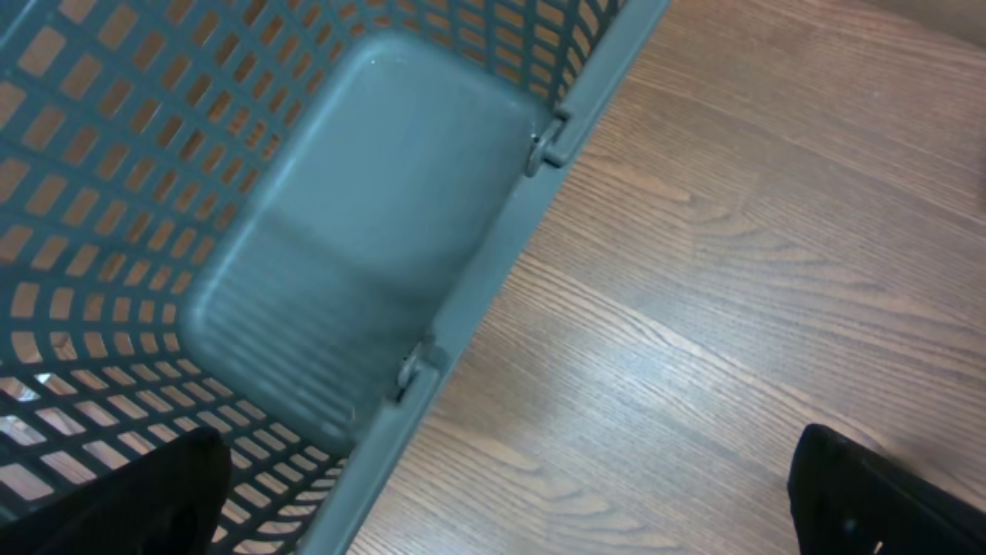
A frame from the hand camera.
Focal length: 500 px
If the end effector travels 220 mm straight along where it's pointed, does it stop short of the basket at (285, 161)?
Answer:
Yes.
how much do we shift the wrist sideways to center the fingers on the basket
Use millimetres.
Answer:
left: 198
